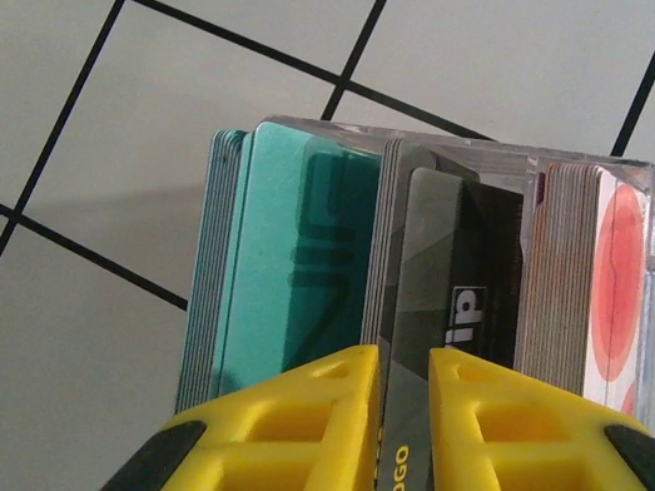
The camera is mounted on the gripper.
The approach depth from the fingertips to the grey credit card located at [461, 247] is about 1.4 in.
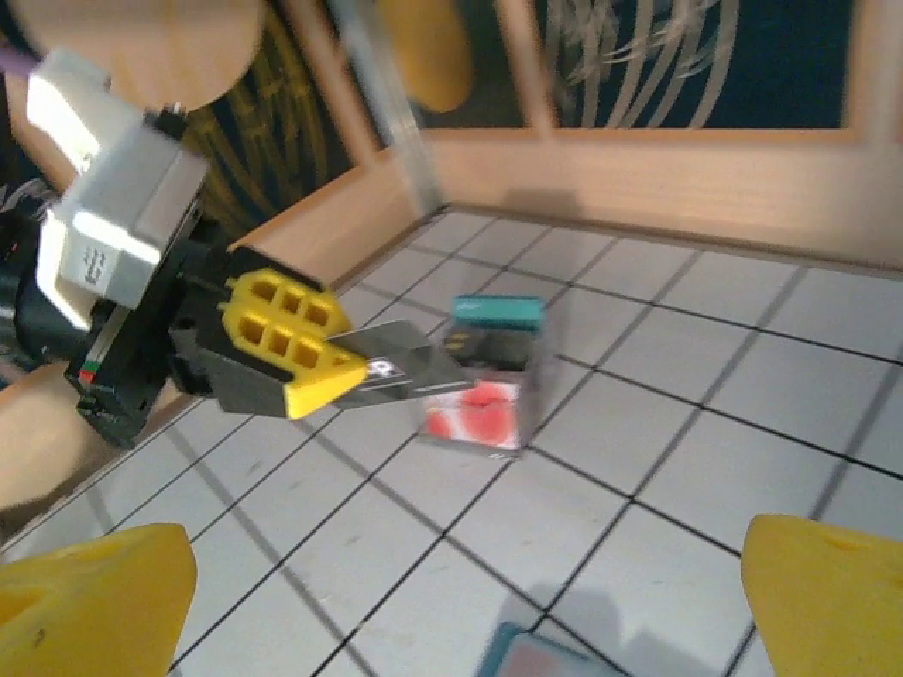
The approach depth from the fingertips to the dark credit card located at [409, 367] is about 5.6 in.
